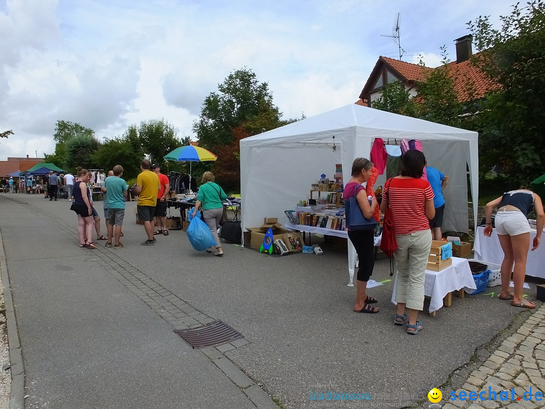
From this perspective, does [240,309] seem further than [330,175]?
No

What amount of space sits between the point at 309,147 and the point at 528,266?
5.22m

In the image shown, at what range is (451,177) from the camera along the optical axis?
29.9 feet

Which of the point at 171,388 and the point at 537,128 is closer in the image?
the point at 171,388

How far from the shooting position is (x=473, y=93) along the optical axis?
11109 millimetres

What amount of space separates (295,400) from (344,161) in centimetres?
371

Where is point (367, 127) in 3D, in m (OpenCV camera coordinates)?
(1.40, -1.14, 5.86)

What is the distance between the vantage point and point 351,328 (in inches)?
163

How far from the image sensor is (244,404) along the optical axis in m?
2.85

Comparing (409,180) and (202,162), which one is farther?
(202,162)

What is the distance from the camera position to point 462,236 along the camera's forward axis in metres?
9.07

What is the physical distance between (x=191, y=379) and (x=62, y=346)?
149 cm

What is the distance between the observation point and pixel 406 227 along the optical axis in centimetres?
392

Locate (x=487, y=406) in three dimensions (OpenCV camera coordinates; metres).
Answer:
(1.54, 1.45, 2.85)

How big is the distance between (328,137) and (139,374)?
4.56 meters

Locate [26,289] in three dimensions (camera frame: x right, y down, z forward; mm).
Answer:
(-3456, 1187, 5574)

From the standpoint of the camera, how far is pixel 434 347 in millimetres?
3705

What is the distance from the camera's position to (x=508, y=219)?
4754mm

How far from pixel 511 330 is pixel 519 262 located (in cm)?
99

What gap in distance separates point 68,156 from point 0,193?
22.9 ft

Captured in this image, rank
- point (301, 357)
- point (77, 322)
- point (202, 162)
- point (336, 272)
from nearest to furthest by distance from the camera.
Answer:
point (301, 357) < point (77, 322) < point (336, 272) < point (202, 162)

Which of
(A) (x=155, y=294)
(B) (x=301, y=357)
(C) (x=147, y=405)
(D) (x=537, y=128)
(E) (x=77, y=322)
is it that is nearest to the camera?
(C) (x=147, y=405)

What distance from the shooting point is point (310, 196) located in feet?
31.8
